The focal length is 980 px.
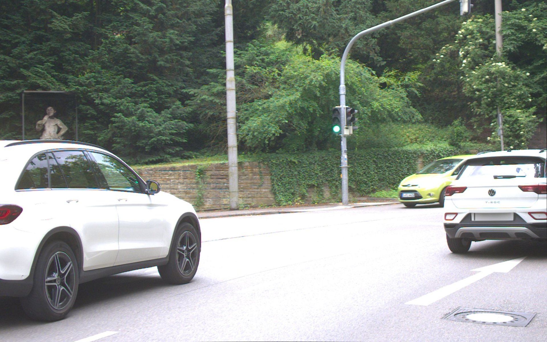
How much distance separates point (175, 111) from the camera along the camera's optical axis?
3454cm

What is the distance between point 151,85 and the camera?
1373 inches

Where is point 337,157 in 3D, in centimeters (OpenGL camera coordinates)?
(227, 35, -3362)

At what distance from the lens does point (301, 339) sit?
8188mm

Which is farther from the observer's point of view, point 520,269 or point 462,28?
point 462,28

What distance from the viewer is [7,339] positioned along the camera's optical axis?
26.3 ft

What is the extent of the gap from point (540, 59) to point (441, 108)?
4.77 metres

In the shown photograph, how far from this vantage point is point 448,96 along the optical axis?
44.4 metres

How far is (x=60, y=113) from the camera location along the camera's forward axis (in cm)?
3448

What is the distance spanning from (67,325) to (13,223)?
1173 mm

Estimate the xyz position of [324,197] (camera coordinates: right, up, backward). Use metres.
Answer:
(1.80, -1.02, -33.07)

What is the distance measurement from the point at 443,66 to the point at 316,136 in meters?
7.54

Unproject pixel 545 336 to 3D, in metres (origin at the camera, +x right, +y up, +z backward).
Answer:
(2.39, -1.46, -8.53)

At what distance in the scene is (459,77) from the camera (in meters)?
41.5

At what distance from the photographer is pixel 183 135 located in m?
34.5

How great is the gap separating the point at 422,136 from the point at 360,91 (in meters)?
5.47

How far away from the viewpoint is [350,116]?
31.3 m

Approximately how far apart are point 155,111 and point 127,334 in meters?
25.6

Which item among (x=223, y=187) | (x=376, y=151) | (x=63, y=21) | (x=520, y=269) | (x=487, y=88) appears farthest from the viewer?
(x=63, y=21)

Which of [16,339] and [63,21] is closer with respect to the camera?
[16,339]

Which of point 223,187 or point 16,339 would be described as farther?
point 223,187

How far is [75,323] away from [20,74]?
2824 centimetres

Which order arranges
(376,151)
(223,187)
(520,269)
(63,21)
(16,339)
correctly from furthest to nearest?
1. (63,21)
2. (376,151)
3. (223,187)
4. (520,269)
5. (16,339)
